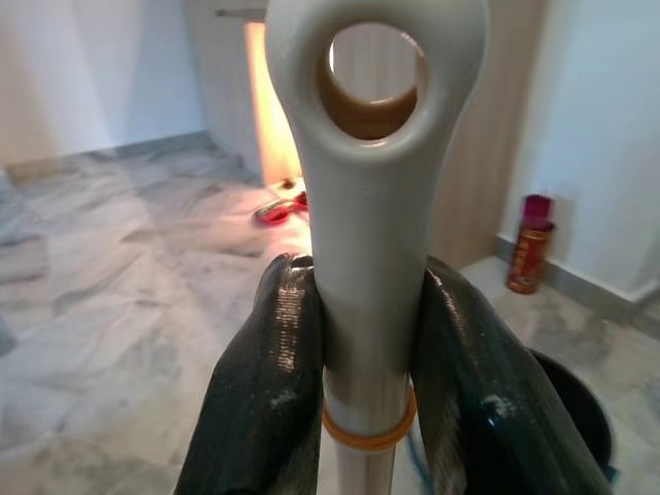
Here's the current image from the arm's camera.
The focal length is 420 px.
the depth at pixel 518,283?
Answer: around 127.5 cm
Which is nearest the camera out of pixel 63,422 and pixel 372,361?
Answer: pixel 372,361
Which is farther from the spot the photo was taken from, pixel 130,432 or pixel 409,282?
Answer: pixel 130,432
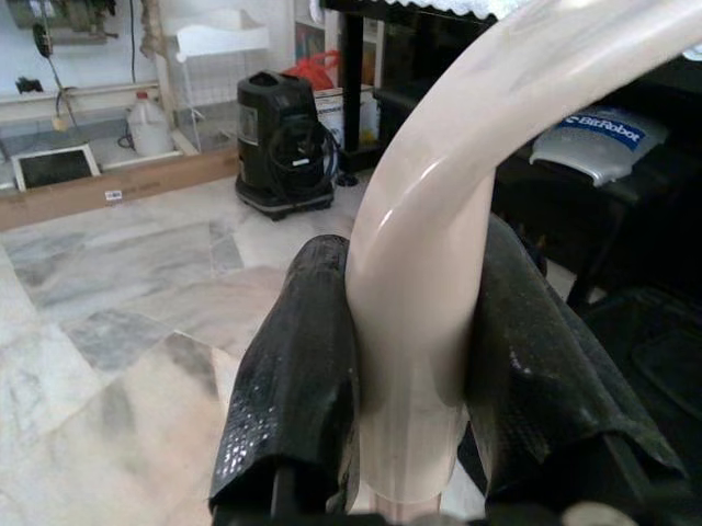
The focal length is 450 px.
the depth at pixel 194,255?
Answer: around 124.9 cm
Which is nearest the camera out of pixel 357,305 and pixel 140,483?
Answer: pixel 357,305
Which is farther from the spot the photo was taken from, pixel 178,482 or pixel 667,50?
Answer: pixel 178,482
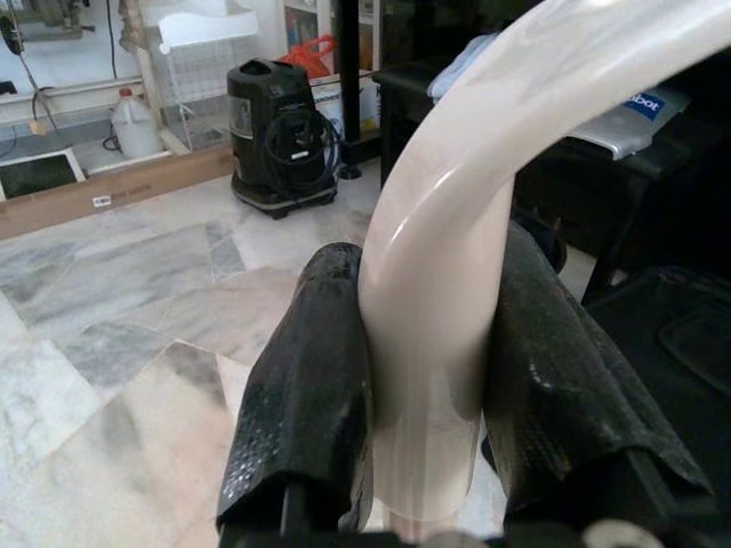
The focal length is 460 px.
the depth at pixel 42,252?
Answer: around 125.8 cm
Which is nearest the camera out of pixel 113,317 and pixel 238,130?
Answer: pixel 113,317
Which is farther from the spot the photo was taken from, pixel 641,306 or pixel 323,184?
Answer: pixel 323,184
